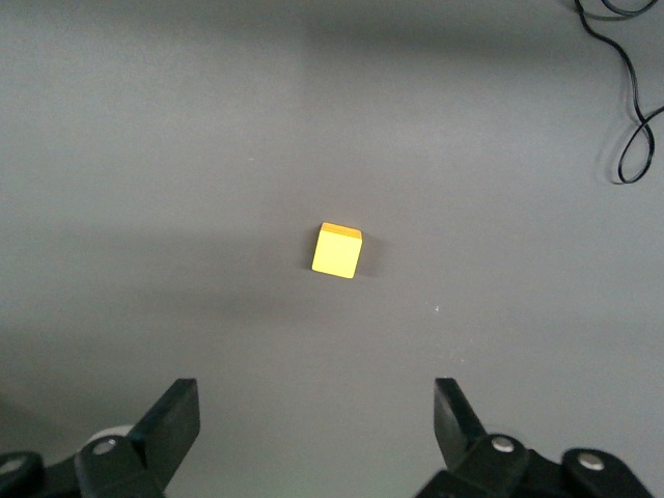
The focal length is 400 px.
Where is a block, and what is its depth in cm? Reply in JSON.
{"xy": [337, 250], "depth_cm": 47.0}
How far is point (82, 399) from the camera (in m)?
0.59
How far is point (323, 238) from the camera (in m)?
0.47
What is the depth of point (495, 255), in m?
0.52
